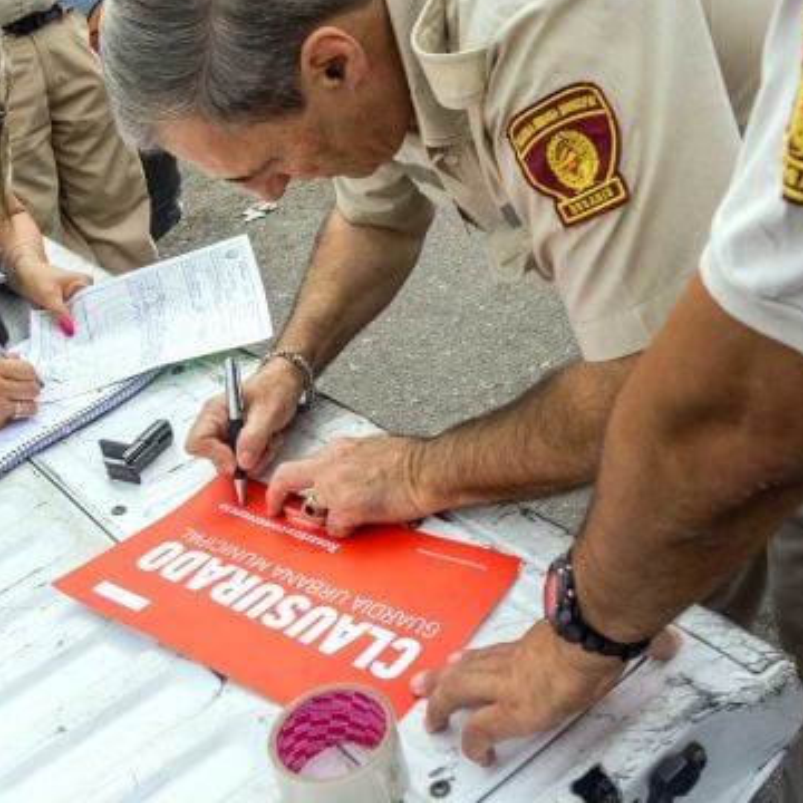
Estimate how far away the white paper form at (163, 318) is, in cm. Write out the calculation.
Opposite edges: (22, 355), (263, 283)
Real span ≈ 38.5 cm
Span in pixels = √((263 - 22)² + (355 - 283)²) = 252 px
Focal length ≈ 1250 px
Distance = focal length · real span / span in pixels = 1250 · 38.5 / 252 = 191.0 cm
